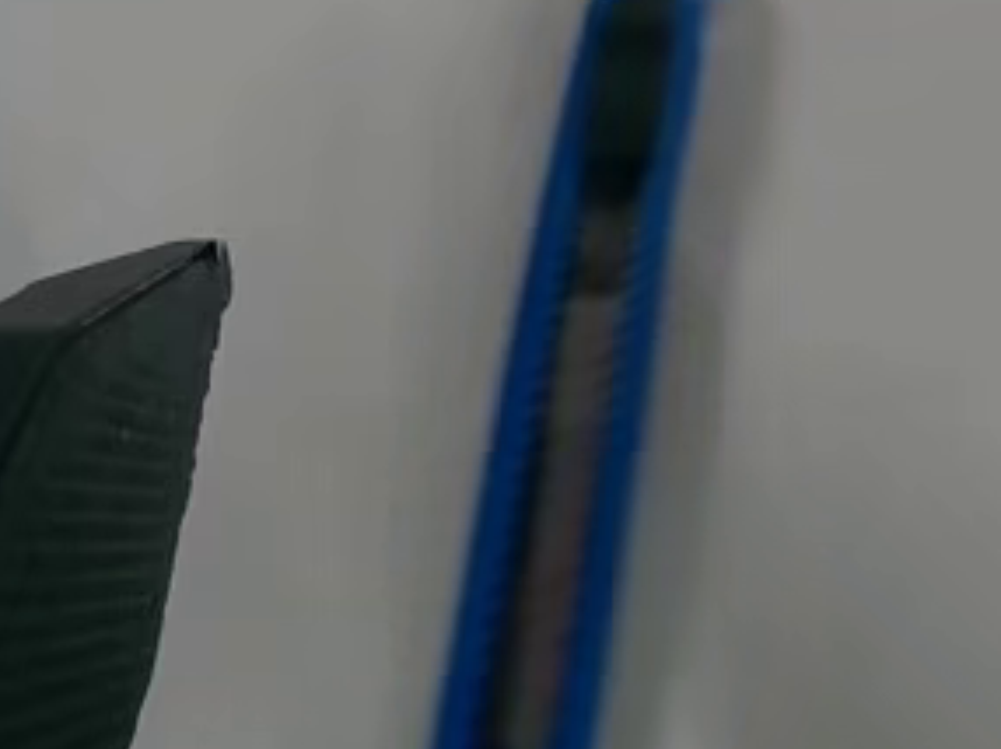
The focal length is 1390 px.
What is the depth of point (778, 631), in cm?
13.5
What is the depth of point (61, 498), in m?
0.07
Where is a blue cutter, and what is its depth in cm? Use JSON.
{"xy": [516, 729], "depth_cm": 12.9}
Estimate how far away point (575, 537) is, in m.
0.14
